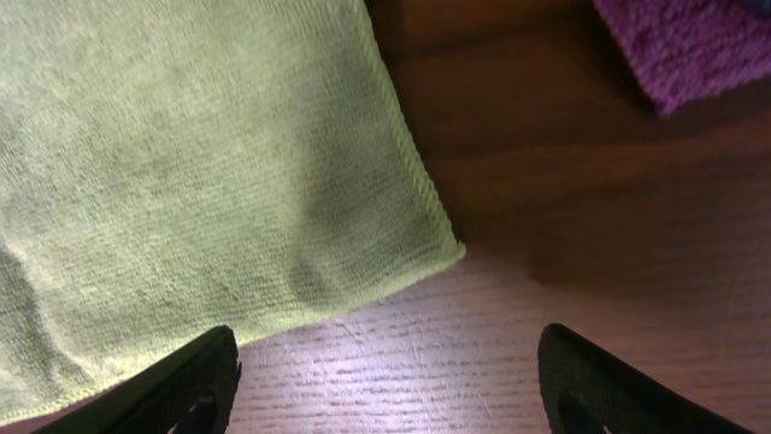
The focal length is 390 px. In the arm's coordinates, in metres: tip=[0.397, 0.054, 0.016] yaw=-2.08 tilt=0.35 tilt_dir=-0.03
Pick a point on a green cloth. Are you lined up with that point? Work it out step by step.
Green cloth: pixel (218, 194)
Where the gripper would land: (396, 317)
Gap right in the image ≈ -0.057 m
Gap up in the image ≈ 0.037 m
Image right, in the arm's axes = (cos(yaw), sin(yaw)) = (cos(-2.08), sin(-2.08)) = (-0.487, -0.873)
Image up, in the arm's axes = (-sin(yaw), cos(yaw)) = (0.873, -0.487)
Move = gap right × image right + gap up × image up = -0.057 × (-0.487, -0.873) + 0.037 × (0.873, -0.487) = (0.060, 0.032) m
Goal = tip + move = (0.397, 0.054) + (0.060, 0.032) = (0.457, 0.086) m
Length of the move = √(0.060² + 0.032²) = 0.068 m
Lined up (within 0.02 m)? 0.068 ≥ 0.02, so no
